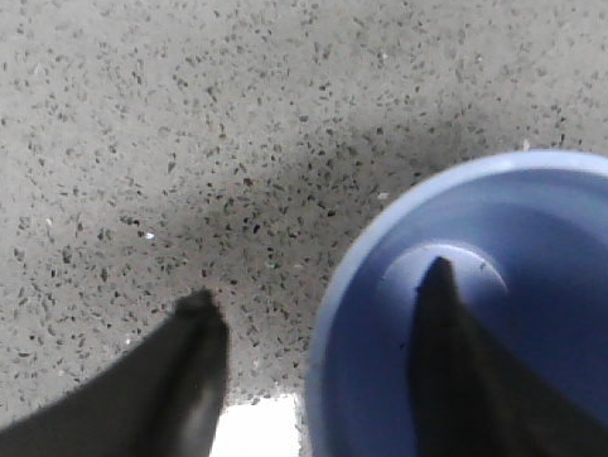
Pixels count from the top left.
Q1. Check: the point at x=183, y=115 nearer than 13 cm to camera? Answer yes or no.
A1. No

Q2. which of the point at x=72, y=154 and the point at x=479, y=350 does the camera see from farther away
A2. The point at x=72, y=154

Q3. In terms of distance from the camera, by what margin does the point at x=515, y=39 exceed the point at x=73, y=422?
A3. Around 13.1 cm

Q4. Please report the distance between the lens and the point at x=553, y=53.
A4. Around 20.6 cm

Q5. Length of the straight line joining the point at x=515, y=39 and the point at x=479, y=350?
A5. Around 14.7 cm

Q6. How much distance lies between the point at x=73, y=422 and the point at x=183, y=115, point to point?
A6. Around 15.1 cm

